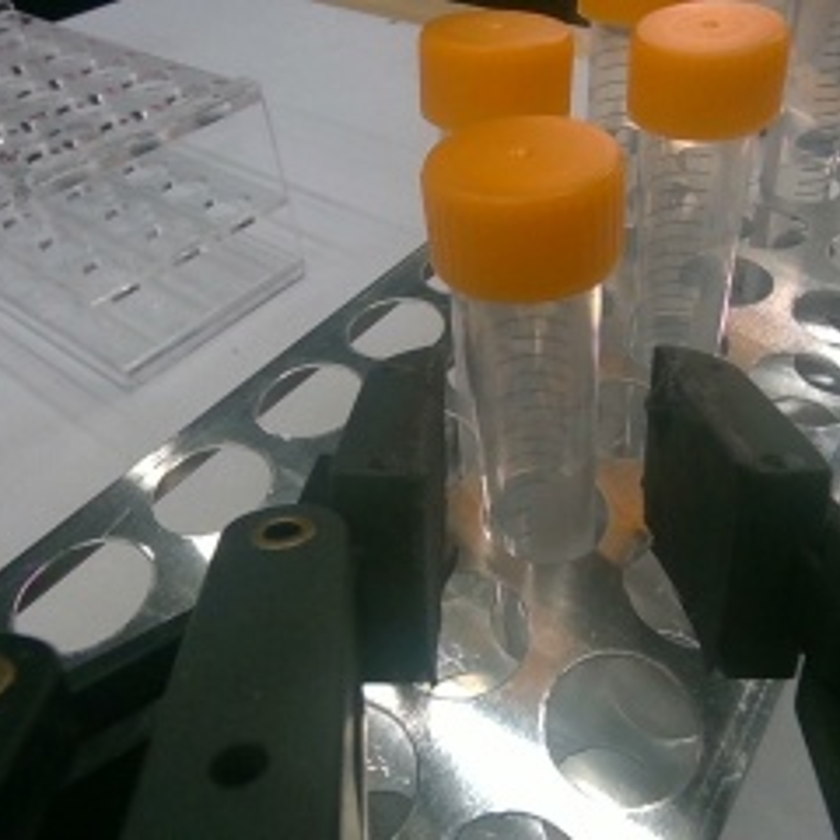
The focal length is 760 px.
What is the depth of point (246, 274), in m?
0.29
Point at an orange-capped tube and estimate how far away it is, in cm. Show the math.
Position in the image: (495, 54)
Edge pixels: (421, 71), (572, 71)
Apparent size = 572 - 421 = 151 px
Physical size ~ 2.0 cm
Distance = focal length * physical size / apparent size = 760 * 2.0 / 151 = 10.1 cm
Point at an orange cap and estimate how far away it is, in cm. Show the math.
Position in the image: (523, 176)
Edge pixels: (425, 210), (621, 210)
Apparent size = 621 - 425 = 196 px
Physical size ~ 1.9 cm
Distance = focal length * physical size / apparent size = 760 * 1.9 / 196 = 7.4 cm
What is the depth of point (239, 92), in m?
0.24
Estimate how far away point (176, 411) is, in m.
0.24
